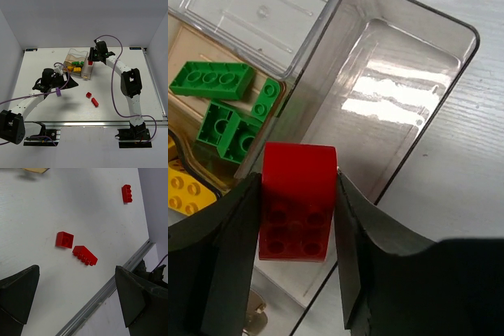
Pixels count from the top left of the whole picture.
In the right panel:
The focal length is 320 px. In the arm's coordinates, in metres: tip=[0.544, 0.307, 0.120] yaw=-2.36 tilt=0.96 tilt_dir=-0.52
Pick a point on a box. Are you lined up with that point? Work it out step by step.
Box: at (415, 3)
Where the gripper would land if it went straight down: (298, 181)
Offset right in the image ≈ 0.051 m
Offset up in the image ≈ 0.094 m
Image right, in the arm's axes = (cos(yaw), sin(yaw)) = (cos(-2.36), sin(-2.36)) = (-0.710, -0.704)
Image up, in the arm's axes = (-sin(yaw), cos(yaw)) = (0.704, -0.710)
Move = offset right × image right + offset up × image up = 0.051 × (-0.710, -0.704) + 0.094 × (0.704, -0.710) = (0.030, -0.103) m
Goal = tip + move = (0.544, 0.307) + (0.030, -0.103) = (0.574, 0.204) m
Length of the move = √(0.030² + (-0.103)²) = 0.107 m
Lined up (within 0.02 m)? 0.107 ≥ 0.02, so no
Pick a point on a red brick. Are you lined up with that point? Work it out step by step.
Red brick: at (298, 206)
Where the gripper would land if it went straight down: (298, 181)
Offset right in the image ≈ 0.005 m
Offset up in the image ≈ -0.009 m
Image right, in the arm's axes = (cos(yaw), sin(yaw)) = (cos(-2.36), sin(-2.36)) = (-0.710, -0.704)
Image up, in the arm's axes = (-sin(yaw), cos(yaw)) = (0.704, -0.710)
Move = offset right × image right + offset up × image up = 0.005 × (-0.710, -0.704) + (-0.009) × (0.704, -0.710) = (-0.010, 0.003) m
Goal = tip + move = (0.544, 0.307) + (-0.010, 0.003) = (0.534, 0.310) m
Length of the move = √((-0.010)² + 0.003²) = 0.010 m
Lined up (within 0.02 m)? 0.010 < 0.02, so yes
